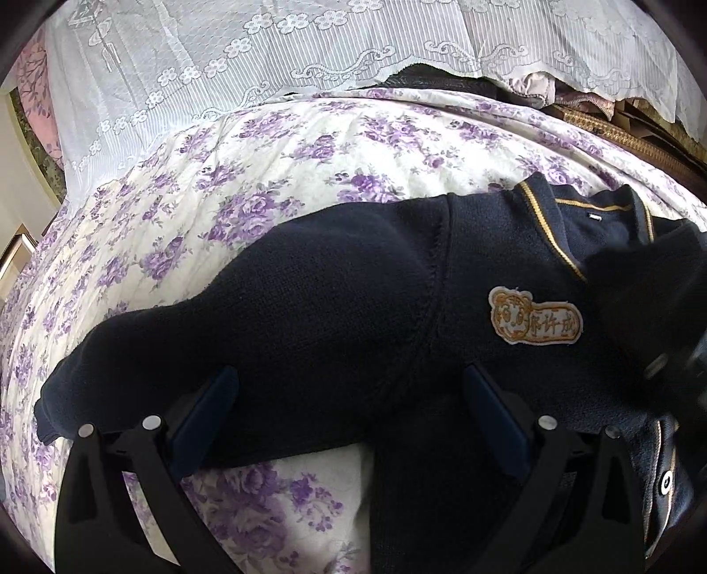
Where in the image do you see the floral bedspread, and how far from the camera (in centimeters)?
(265, 177), 20.4 centimeters

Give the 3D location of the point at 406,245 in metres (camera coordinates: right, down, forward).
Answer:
(0.028, -0.023, 0.133)

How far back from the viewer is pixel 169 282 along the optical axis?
0.511 ft

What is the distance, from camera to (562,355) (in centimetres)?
9.5

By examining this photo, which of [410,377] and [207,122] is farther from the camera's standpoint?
[207,122]

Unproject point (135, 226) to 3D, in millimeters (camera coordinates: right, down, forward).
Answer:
(-233, -70, 223)

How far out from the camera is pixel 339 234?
0.13 m

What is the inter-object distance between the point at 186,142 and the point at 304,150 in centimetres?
27.3

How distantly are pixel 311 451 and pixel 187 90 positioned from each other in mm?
608

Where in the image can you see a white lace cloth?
[309,53]

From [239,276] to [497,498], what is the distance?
0.448 feet

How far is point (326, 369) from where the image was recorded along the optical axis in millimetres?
102

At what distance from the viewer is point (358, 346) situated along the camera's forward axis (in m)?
0.10

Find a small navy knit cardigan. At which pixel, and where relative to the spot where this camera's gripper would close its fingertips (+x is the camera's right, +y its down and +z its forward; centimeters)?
[354, 309], offset (0.2, -2.7, -2.4)

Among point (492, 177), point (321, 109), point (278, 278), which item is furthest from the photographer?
point (321, 109)

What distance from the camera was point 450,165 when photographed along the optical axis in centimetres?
20.1

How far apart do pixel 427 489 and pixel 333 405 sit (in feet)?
0.16

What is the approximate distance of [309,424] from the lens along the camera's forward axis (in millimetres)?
95

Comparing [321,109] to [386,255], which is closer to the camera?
[386,255]

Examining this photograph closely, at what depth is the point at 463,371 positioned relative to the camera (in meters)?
0.10
